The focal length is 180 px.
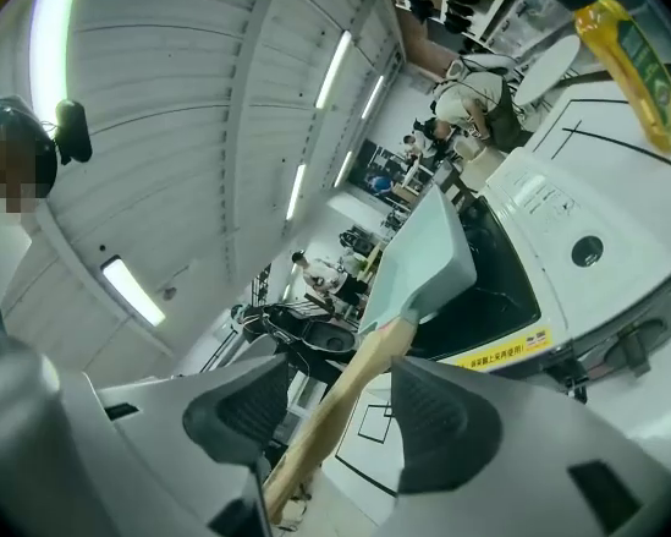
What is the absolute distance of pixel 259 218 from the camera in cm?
377.3

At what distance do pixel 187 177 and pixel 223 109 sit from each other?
897 millimetres

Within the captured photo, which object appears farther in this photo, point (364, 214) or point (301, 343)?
point (364, 214)

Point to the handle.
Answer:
[361, 366]

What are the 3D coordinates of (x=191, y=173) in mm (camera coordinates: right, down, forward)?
(-1693, -1112, 1679)

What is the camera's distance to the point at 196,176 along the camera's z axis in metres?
1.777

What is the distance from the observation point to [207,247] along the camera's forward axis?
2.700m

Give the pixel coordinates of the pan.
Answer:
[427,255]

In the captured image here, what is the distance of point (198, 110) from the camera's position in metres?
1.255

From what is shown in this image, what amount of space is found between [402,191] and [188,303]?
16.198ft

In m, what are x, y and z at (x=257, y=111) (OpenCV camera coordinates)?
(-1.070, -2.143, 1.943)

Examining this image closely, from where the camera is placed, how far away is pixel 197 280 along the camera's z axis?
285.6cm

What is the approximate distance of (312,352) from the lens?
5.274ft

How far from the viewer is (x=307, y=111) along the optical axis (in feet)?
9.364

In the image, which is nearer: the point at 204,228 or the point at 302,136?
the point at 204,228

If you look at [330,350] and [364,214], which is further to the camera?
[364,214]

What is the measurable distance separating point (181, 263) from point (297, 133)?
3129 millimetres

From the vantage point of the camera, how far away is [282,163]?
3.326 meters

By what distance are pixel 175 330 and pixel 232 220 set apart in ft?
7.895

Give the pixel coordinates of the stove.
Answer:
(576, 255)
